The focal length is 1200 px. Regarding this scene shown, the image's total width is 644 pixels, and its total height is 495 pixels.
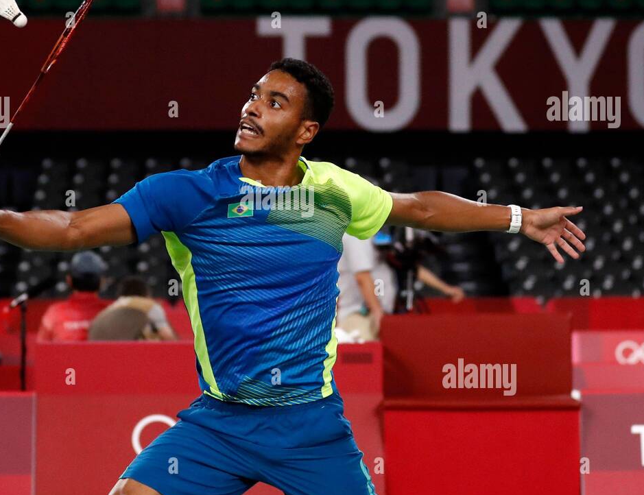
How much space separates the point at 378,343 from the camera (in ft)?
17.8

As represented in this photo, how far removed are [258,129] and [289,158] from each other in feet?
0.46

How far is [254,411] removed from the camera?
10.6ft

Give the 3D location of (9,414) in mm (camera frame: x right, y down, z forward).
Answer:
(-1384, 740, 5295)

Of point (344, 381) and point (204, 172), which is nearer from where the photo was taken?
point (204, 172)

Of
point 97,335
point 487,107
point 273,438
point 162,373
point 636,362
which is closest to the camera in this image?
point 273,438

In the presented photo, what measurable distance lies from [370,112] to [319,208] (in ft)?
32.1

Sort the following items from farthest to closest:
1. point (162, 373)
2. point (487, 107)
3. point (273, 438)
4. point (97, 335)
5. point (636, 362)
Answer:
point (487, 107) > point (636, 362) > point (97, 335) > point (162, 373) > point (273, 438)

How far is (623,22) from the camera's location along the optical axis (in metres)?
13.3

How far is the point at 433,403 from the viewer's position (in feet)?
17.5

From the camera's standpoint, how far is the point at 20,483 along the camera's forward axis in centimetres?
528

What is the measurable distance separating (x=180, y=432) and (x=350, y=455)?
0.47 meters

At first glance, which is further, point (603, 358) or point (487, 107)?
point (487, 107)

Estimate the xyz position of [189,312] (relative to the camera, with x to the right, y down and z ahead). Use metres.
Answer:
(-0.37, 0.18, 3.38)

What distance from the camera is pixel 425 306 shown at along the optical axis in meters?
8.87

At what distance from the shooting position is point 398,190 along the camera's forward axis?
1342 cm

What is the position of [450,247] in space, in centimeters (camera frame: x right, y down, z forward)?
(147, 0, 1393)

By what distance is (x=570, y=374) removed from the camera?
18.3ft

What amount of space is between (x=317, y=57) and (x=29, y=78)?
3111 millimetres

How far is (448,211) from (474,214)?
80 mm

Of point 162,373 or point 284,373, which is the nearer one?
point 284,373

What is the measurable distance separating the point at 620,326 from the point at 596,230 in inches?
86.3

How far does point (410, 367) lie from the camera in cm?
554
